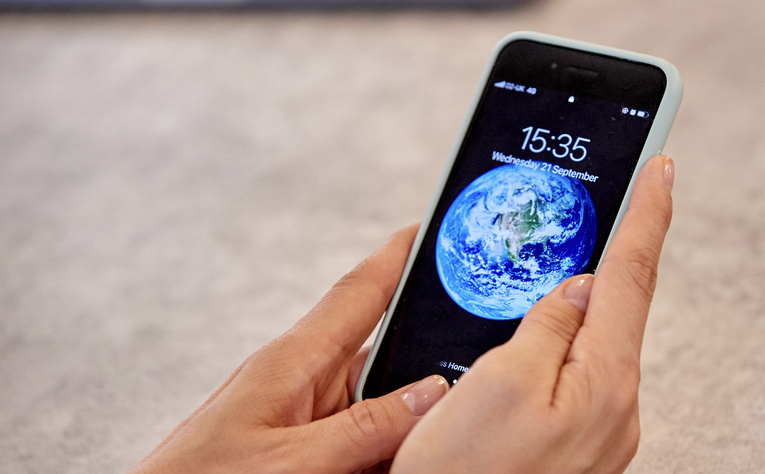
Q: Next, the distance between the light blue phone case located at (646, 154) and the smartphone located at (521, 200).
A: 4.5 cm.
Q: How long would a straight line from the spot at pixel (259, 325) to the spot at pixel (526, 262) be?
A: 15.5 cm.
Q: what is distance between the spot at pixel (472, 156) and the spot at pixel (529, 213)
A: 3.1 cm.
Q: Work out how far the light blue phone case is from the camera's viewpoint.
A: 28.6 cm.
Q: What depth would a depth sensor at the camera report for the smartphone?
A: 30.2 cm.
Q: Guess how far the spot at pixel (472, 156) is from the lens.
A: 31.4 cm.
